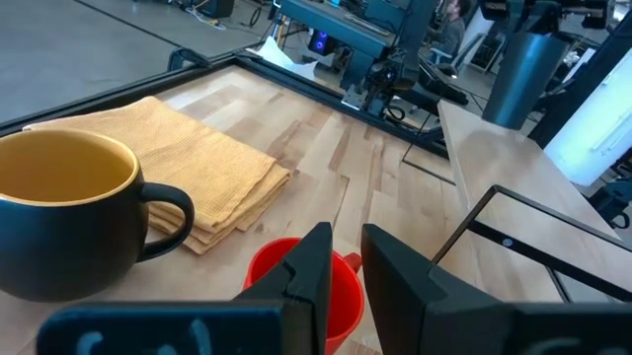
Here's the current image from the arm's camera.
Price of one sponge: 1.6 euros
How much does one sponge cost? 1.6 euros
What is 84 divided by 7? 84 divided by 7 is 12.
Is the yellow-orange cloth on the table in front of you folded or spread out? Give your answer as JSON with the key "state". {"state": "folded"}
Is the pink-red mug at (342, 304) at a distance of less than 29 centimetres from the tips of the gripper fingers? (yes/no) yes
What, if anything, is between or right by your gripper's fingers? A red mug
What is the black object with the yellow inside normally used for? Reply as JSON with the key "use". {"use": "drinking hot drinks such as coffee or tea"}
